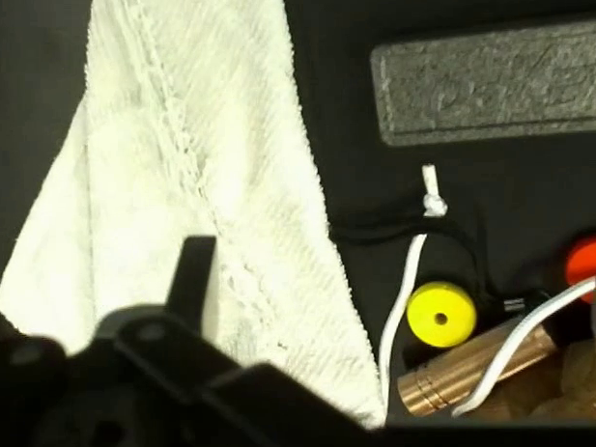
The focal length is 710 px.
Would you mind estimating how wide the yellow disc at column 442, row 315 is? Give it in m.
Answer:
About 0.038 m
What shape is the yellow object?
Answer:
It is round, with a small hole in the middle.
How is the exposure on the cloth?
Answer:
The cloth is very bright and partly overexposed.
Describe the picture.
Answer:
A dark gripper reaches over a white cloth on a black surface, beside a grey bar, a white cord, a yellow disc, a copper-coloured cylinder and part of a red object.
